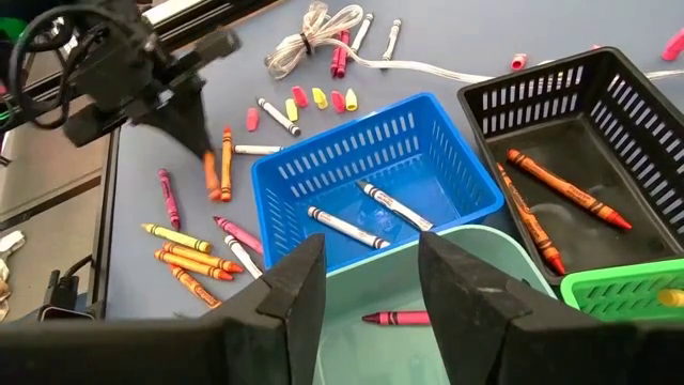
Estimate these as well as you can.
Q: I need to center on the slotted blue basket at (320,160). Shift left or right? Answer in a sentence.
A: Relative to the gripper, the slotted blue basket at (320,160) is on the left.
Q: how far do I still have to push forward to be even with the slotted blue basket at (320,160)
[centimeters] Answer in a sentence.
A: The gripper's remaining advance to be level with the slotted blue basket at (320,160) is 18.0 cm.
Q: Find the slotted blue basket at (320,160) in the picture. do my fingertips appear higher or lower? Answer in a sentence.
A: The fingertips are lower in the picture.
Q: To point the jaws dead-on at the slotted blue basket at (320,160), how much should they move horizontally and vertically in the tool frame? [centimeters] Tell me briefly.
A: Shift 2.7 cm left and 2.1 cm down.
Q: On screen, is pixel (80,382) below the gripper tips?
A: Yes.
